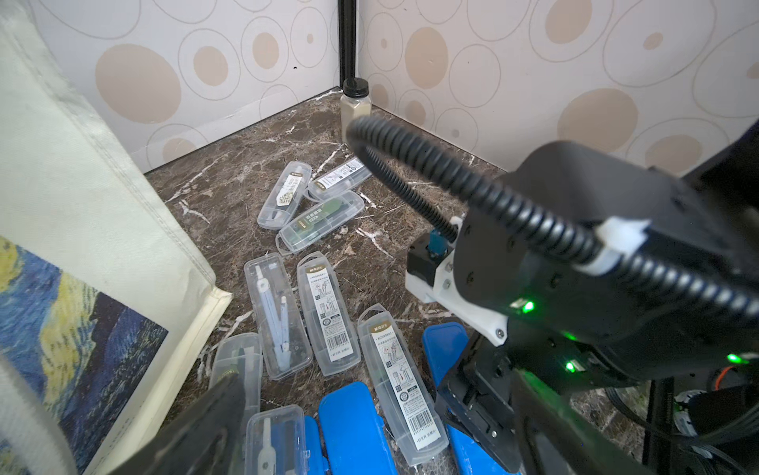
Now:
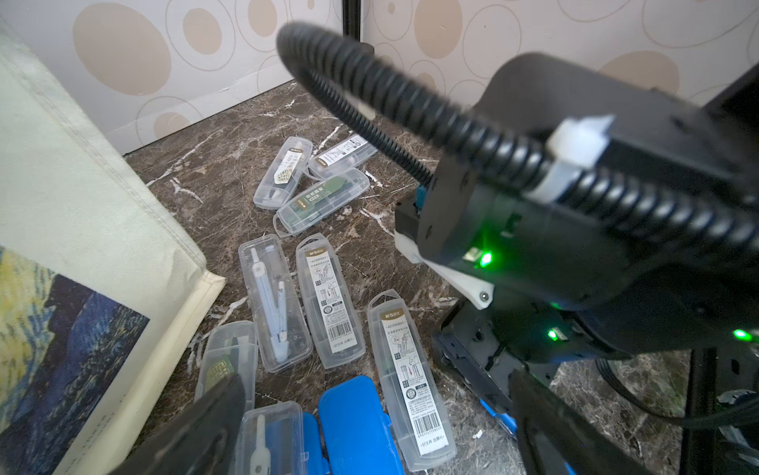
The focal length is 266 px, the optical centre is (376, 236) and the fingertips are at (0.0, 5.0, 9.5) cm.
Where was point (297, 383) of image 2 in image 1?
[299, 389]
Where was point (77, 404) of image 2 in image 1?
[109, 406]
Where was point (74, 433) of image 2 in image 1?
[105, 432]
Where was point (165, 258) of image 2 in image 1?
[182, 276]
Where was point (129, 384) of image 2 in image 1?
[147, 391]
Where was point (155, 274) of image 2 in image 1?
[174, 290]
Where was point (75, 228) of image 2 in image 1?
[114, 253]
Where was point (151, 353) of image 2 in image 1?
[167, 362]
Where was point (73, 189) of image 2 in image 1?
[115, 220]
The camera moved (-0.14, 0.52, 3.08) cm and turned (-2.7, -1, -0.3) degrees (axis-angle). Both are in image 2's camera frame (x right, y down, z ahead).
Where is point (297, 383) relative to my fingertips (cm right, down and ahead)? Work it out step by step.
In image 1: (299, 389)
Lens distortion: small, but non-square pixels can throw off triangulation
Estimated depth ≈ 24.1 cm
Right of the camera ≈ -7.1 cm
Down from the camera ≈ 12.5 cm
From the fingertips = (right, down, depth) - fingertips = (-7.1, 12.5, 24.1) - (0.0, 5.0, 9.5) = (-7.1, 7.5, 14.6) cm
Is that point where the fingertips would close? no
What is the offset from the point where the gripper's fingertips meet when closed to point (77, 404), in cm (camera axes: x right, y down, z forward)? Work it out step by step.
In image 1: (109, 406)
Lens distortion: small
Without the rotation = (109, 406) rotated by (2.7, 1, 0.3) degrees = (125, 385)
Shift in x = 125 - 77 = 48 px
Pixels from centre = 125 - 376 = -251 px
Depth = (focal length × move right - pixels from centre × move ahead) / shift = (266 × (-0.14) - (-251) × 3.08) / 48 = (-37.24 - (-773.08)) / 48 = 735.84 / 48 = 15.3 cm
Right of the camera ≈ -17.3 cm
Down from the camera ≈ 9.1 cm
From the fingertips = (right, down, depth) - fingertips = (-17.3, 9.1, 15.3) - (0.0, 5.0, 9.5) = (-17.3, 4.1, 5.8) cm
Is that point where the fingertips would close? no
